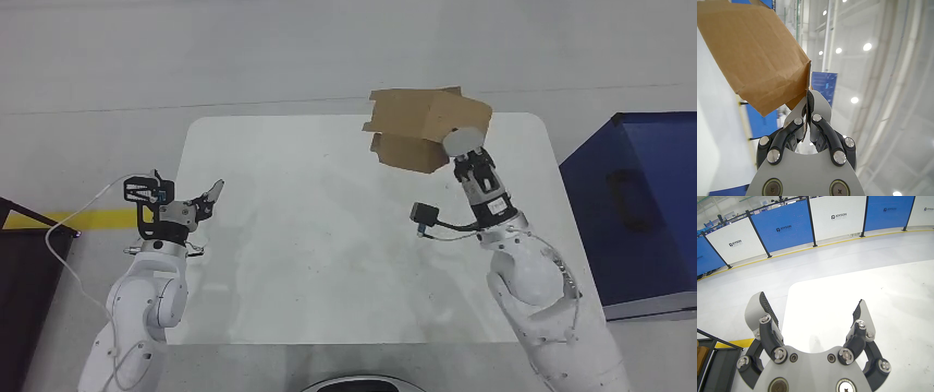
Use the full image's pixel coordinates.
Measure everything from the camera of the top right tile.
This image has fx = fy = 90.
### So is the spot at 892,111 further from the camera than 2.3 m, would you say? Reply YES or NO.
YES

### Need to know the nearer one: the spot at 873,146 or the spot at 881,105.
the spot at 881,105

### Distance between the spot at 840,23 and the spot at 906,101 please
(in meters)
roughly 4.41 m

### The spot at 906,101 or the spot at 840,23, farther from camera?
the spot at 840,23

### Which is at a greater distance from the camera, the spot at 896,82 or the spot at 872,52?
the spot at 872,52

